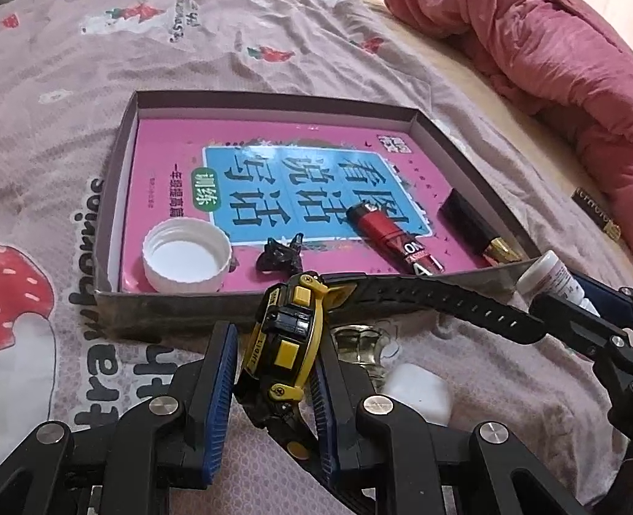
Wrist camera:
the spot at (400, 233) depth value ... 26 centimeters
the spot at (355, 93) or the spot at (13, 415) in front ... The spot at (13, 415)
the spot at (215, 371) depth ... 9 centimeters
lens-to-spot at (256, 174) distance ... 29 centimeters
